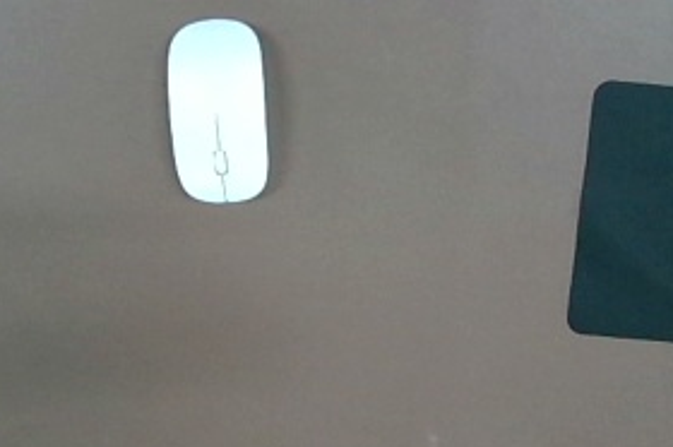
Question: 4.1 centimeters: is the mouse at [222, 111] wider than that? Return a boolean.
Answer: true

Question: I'm curious how long the mouse at [222, 111] is.
Answer: 11.2 centimeters

